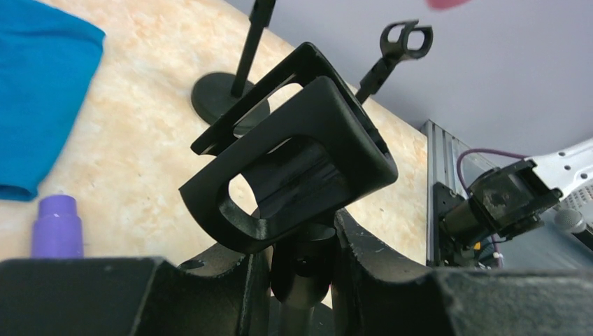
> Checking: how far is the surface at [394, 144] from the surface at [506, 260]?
approx. 27.9 cm
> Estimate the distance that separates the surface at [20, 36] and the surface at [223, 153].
approx. 39.8 cm
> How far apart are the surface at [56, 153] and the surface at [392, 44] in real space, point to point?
approx. 35.2 cm
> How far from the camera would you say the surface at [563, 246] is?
approx. 64.1 cm
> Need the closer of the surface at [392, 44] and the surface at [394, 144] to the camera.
the surface at [392, 44]
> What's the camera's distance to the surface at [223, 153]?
approx. 7.1 cm
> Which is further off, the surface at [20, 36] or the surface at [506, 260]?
the surface at [506, 260]
